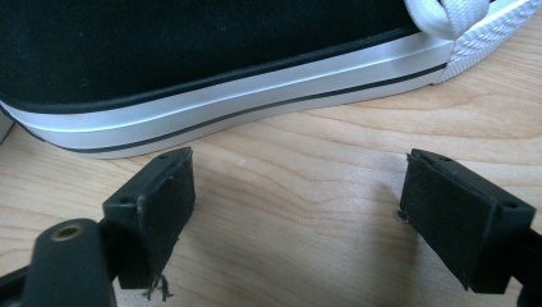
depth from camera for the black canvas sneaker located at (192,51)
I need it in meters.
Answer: 0.083
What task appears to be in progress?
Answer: The gripper appears to be positioned to handle the item of footwear in front of it.
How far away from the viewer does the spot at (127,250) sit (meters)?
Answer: 0.063
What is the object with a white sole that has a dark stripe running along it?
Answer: It is a black canvas-style sneaker.
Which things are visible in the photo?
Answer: A black and white shoe, a wood-grain surface and two black gripper fingers are visible.
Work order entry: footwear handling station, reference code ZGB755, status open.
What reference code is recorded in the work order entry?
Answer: ZGB755
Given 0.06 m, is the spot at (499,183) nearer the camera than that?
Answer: no
